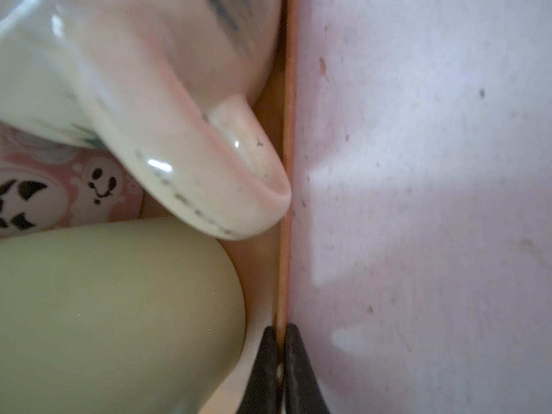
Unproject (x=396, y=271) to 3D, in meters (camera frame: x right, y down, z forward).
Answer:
(0.043, 0.021, 0.082)

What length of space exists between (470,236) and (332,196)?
45mm

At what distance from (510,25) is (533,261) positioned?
0.215ft

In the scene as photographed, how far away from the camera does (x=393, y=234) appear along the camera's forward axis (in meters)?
0.081

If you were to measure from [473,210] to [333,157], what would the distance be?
4.7 centimetres

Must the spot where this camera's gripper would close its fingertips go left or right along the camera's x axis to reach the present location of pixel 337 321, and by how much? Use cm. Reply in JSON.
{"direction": "right", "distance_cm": 2.5}

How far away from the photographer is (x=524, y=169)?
6.8cm

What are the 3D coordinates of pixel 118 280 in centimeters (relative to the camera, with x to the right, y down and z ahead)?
(-4.4, 1.9, 6.5)

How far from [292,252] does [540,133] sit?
84 mm

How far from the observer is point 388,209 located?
0.267 ft

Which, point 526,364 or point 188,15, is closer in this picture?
point 188,15

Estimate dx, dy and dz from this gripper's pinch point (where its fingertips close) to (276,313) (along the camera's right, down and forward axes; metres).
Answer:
(0.001, -0.009, 0.002)

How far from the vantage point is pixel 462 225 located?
0.074 m

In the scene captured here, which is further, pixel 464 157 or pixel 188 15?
pixel 464 157

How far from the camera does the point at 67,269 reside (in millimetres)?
61

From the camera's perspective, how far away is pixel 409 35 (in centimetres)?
7.6

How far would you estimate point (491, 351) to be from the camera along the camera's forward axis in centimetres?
7.3

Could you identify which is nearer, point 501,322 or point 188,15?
point 188,15

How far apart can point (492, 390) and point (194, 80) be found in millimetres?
122

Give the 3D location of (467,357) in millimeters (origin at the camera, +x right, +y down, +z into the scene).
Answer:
(63, 46, 75)

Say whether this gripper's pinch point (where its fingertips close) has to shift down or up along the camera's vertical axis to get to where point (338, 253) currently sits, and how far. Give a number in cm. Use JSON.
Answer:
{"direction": "up", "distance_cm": 3.3}

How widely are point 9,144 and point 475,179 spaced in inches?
5.66

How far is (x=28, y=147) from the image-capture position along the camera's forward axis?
0.074 meters

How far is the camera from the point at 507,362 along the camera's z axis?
0.235ft

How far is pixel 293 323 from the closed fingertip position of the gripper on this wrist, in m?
0.010
